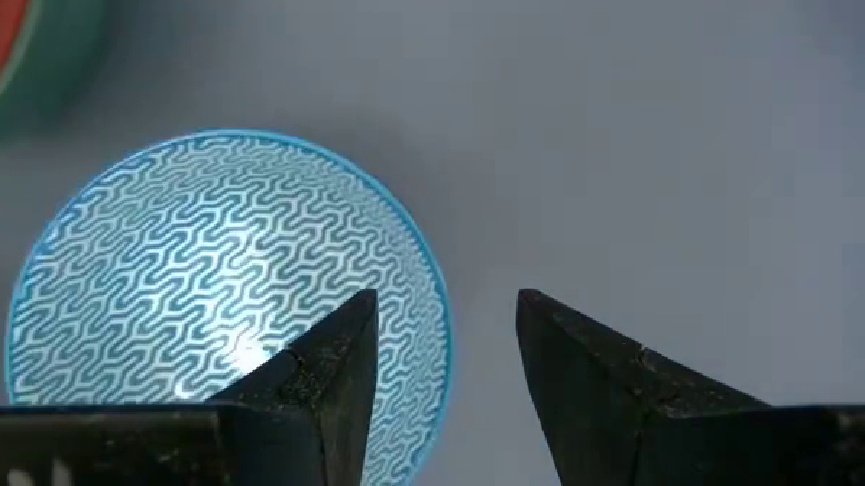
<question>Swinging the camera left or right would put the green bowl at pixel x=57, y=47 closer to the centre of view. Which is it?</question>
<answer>Left</answer>
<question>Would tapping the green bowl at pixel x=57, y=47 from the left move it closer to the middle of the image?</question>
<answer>Yes</answer>
